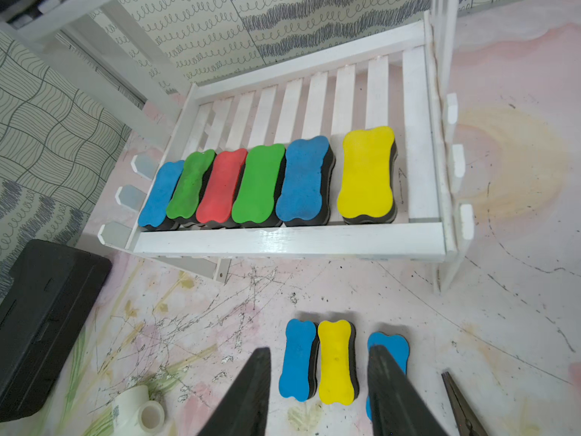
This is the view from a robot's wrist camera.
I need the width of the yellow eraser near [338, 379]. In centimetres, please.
3.5
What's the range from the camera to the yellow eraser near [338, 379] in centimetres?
25.1
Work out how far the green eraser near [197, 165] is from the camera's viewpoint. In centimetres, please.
24.9
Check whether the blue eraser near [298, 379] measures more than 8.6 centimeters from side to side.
No
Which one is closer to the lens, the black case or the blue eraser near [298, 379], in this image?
blue eraser
